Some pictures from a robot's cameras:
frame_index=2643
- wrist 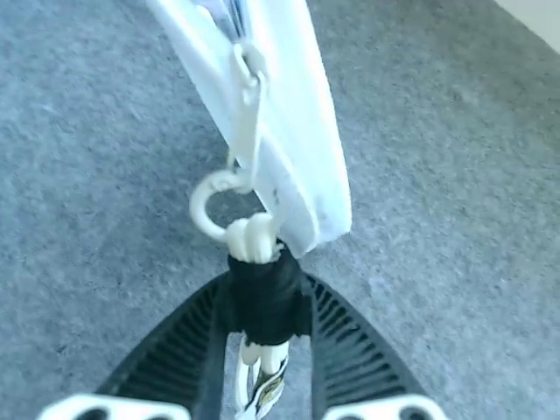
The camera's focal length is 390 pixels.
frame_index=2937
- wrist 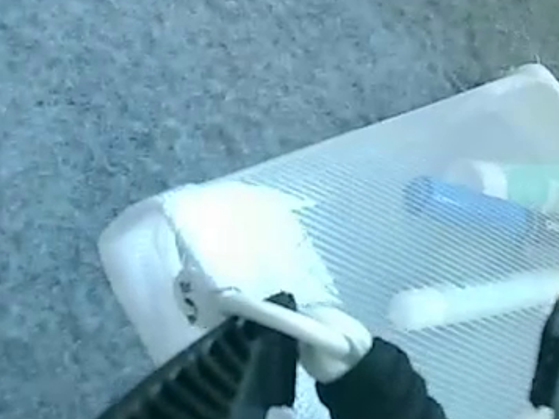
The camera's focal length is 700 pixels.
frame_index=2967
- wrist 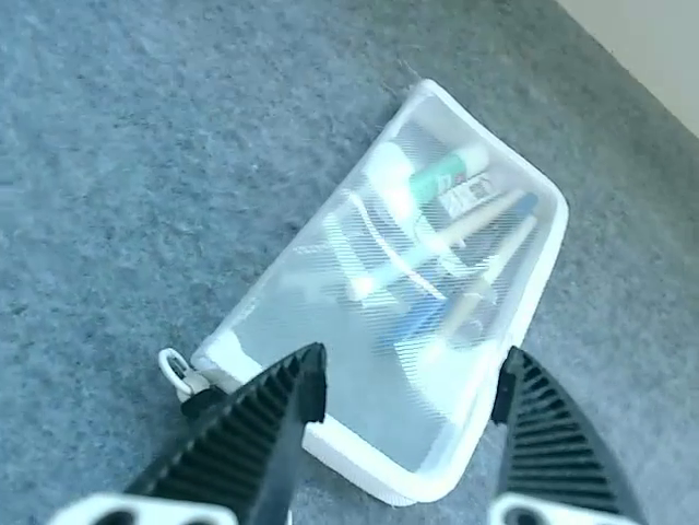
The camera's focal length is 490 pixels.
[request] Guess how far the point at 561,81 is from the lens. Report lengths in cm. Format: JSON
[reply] {"estimate_cm": 36.7}
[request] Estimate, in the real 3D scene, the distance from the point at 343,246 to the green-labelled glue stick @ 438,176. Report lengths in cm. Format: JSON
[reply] {"estimate_cm": 7.9}
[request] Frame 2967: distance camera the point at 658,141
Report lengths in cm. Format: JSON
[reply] {"estimate_cm": 37.7}
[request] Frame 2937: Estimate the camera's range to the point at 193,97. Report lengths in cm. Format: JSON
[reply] {"estimate_cm": 24.9}
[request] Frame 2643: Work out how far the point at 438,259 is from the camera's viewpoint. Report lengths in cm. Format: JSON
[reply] {"estimate_cm": 24.8}
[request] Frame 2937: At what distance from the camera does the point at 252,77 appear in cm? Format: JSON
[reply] {"estimate_cm": 26.2}
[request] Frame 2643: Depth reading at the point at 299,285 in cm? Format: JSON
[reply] {"estimate_cm": 11.4}
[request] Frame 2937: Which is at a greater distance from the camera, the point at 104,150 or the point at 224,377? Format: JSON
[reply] {"estimate": "point at 104,150"}
